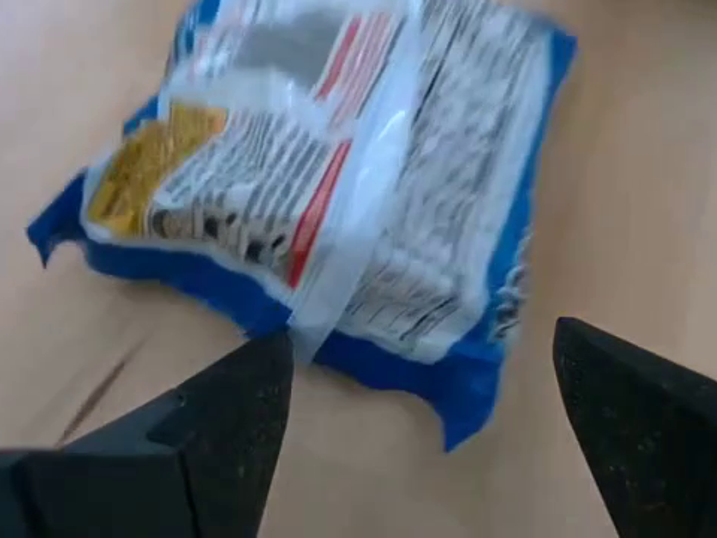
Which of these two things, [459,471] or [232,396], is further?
[459,471]

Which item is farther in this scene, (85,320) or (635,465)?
(85,320)

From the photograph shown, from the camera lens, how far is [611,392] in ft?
0.27

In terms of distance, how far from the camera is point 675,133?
188mm

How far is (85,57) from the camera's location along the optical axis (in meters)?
0.16

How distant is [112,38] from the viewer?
0.16m

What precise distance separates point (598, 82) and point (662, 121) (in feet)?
0.10

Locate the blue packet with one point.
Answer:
(344, 178)

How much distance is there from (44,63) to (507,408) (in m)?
0.18

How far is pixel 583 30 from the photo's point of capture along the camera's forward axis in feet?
0.65

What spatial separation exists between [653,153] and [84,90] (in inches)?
8.00

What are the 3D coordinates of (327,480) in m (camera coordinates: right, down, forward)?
(-0.008, 0.055, 0.126)

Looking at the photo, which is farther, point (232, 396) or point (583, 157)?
point (583, 157)

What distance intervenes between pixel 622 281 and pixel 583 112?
70mm

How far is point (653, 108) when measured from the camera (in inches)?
7.52

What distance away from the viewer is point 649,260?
165mm

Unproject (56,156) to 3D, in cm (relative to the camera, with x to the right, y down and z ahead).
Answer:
(-9.0, -3.4, 14.6)

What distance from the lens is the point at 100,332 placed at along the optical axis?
131mm
